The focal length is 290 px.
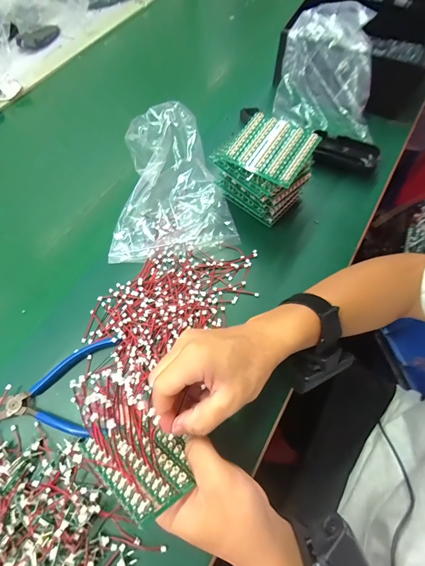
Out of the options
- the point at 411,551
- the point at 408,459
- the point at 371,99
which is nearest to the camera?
the point at 411,551

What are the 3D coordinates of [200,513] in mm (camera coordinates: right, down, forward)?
(-9, 163, 203)

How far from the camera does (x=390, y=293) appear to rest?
32.7 cm

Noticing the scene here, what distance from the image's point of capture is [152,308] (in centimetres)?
34.6

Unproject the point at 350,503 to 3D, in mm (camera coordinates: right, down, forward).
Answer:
(179, 288, 373)

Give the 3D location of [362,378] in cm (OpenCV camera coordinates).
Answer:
(25.4, 16.1, 48.6)

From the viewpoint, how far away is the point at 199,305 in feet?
1.153

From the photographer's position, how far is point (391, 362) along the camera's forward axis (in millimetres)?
719

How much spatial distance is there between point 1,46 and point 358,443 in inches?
42.39

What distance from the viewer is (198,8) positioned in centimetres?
86.1

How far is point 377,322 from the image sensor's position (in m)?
0.333

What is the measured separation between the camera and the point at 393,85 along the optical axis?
0.568m

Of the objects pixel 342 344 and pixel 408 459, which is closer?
pixel 342 344

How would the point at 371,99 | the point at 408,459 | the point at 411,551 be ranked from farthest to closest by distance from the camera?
the point at 371,99 → the point at 408,459 → the point at 411,551

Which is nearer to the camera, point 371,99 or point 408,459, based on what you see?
point 408,459

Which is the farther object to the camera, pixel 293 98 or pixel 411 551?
pixel 293 98

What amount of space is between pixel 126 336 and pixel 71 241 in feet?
2.414

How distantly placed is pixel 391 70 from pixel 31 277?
3.470 feet

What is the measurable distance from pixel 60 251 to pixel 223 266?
2.497ft

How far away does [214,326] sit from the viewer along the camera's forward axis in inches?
13.45

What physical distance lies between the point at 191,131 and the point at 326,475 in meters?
0.565

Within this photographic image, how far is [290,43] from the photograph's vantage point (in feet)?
1.604

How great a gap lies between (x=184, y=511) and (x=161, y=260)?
0.866 feet
